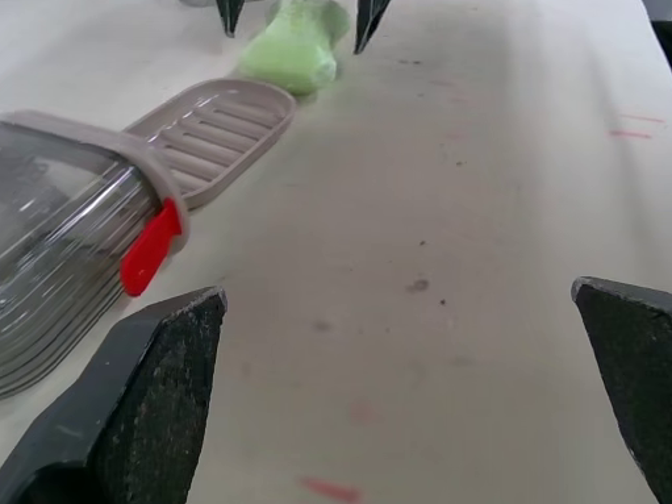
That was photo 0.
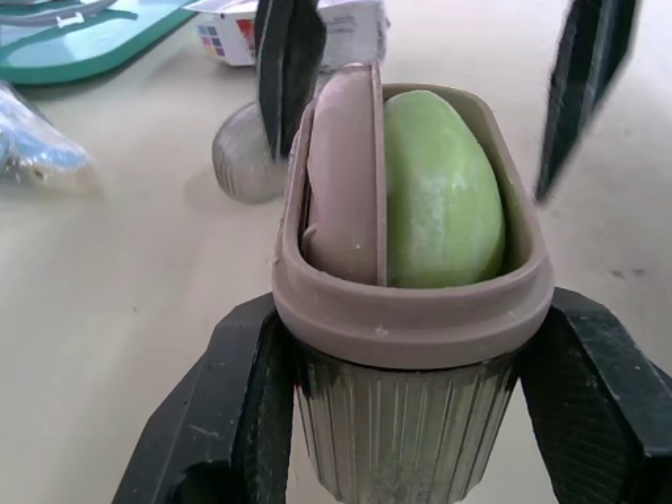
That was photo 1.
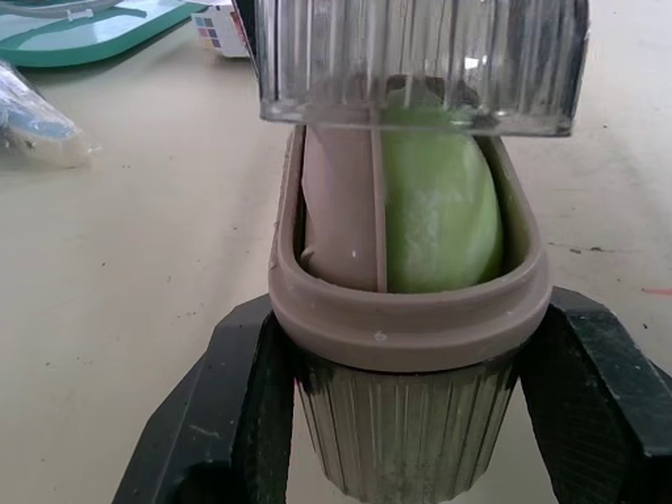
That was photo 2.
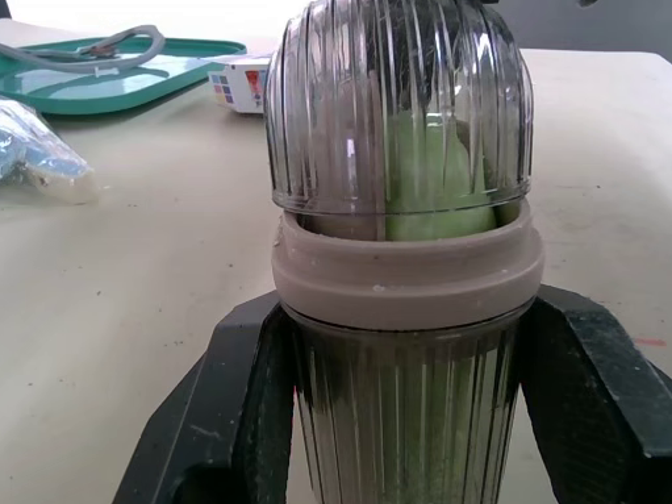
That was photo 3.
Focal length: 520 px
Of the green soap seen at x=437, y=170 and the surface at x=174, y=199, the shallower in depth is the green soap seen at x=437, y=170.
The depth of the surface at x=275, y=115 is 7.5 centimeters.
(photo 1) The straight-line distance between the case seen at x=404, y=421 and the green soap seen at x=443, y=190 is 3.5 centimeters.
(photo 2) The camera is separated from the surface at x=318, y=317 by 7.2 centimeters.
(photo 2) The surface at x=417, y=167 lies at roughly 7.0 centimeters from the camera.
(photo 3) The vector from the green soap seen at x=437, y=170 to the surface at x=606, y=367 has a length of 3.2 centimeters.
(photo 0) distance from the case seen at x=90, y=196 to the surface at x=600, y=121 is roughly 25.2 centimeters
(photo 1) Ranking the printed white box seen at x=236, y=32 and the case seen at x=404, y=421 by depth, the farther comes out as the printed white box.
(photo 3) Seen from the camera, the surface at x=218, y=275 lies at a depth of 20.6 centimeters.
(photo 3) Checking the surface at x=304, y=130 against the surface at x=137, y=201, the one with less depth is the surface at x=304, y=130.
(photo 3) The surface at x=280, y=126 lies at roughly 7.4 centimeters from the camera.
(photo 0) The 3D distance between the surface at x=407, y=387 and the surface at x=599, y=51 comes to 29.6 centimeters.
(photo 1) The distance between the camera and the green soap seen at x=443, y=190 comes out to 7.3 centimeters.
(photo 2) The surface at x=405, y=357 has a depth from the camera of 6.8 centimeters.
